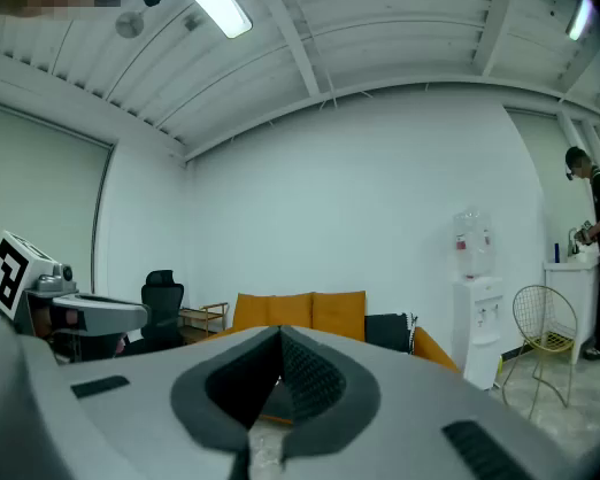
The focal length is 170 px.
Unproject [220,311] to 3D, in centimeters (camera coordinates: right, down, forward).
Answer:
(-81.3, 74.8, 159.7)

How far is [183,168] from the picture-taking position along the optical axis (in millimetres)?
2020

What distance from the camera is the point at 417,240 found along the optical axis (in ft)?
4.012

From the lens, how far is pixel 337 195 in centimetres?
145.7

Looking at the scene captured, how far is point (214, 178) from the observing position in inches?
76.26

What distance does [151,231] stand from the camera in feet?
4.972

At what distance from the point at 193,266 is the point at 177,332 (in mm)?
828

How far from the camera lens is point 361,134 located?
1.447 metres

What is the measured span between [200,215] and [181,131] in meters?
1.150

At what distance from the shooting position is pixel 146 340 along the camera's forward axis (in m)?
1.122

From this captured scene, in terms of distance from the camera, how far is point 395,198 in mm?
1307

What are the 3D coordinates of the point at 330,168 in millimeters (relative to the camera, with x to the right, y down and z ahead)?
(281, -644, 1504)

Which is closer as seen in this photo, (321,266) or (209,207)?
(321,266)

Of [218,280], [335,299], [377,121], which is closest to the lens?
[335,299]

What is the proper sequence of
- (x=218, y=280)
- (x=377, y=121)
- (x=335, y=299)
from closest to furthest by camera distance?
(x=335, y=299) < (x=377, y=121) < (x=218, y=280)

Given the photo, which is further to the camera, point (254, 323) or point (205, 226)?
point (205, 226)

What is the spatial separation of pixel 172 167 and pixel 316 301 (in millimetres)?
2384

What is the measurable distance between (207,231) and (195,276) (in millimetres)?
565

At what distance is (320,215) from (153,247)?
179.2 cm

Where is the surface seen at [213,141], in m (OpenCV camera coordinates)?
(-1.052, -1.238, 1.832)

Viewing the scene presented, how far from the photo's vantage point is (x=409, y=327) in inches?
42.63

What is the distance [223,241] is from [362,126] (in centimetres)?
182.0

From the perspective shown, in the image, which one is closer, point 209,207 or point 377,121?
point 377,121
